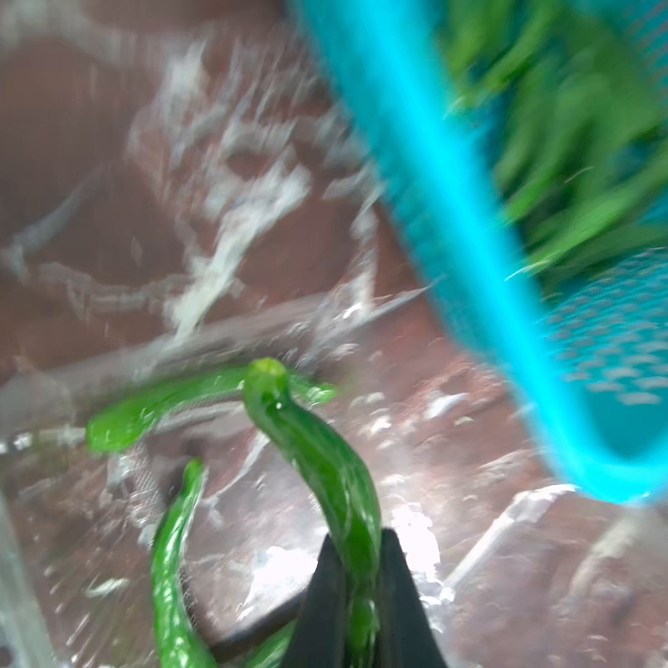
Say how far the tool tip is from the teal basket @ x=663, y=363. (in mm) ~138 millimeters
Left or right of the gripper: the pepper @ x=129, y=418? left
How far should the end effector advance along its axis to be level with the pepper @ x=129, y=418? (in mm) ~68 millimeters
